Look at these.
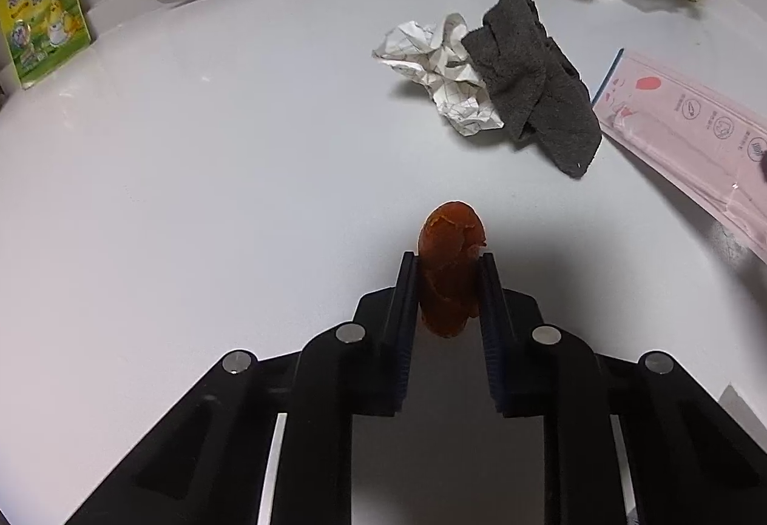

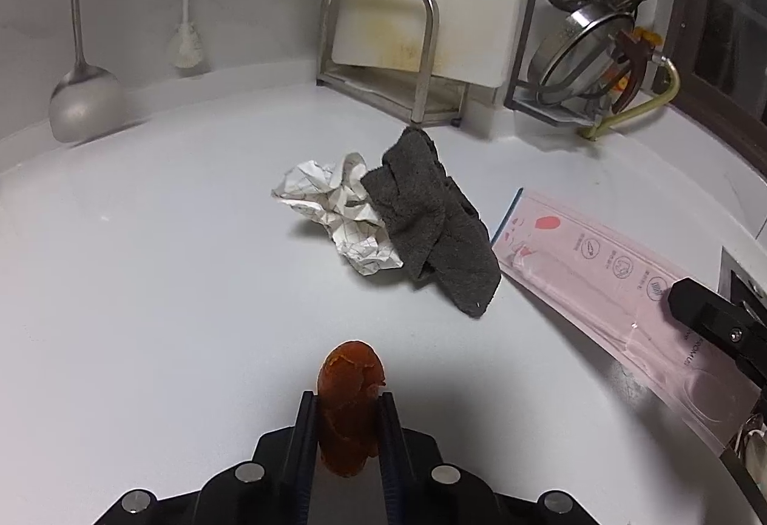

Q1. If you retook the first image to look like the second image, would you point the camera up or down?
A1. up

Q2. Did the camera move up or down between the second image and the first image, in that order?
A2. down

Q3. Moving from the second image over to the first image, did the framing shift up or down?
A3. down

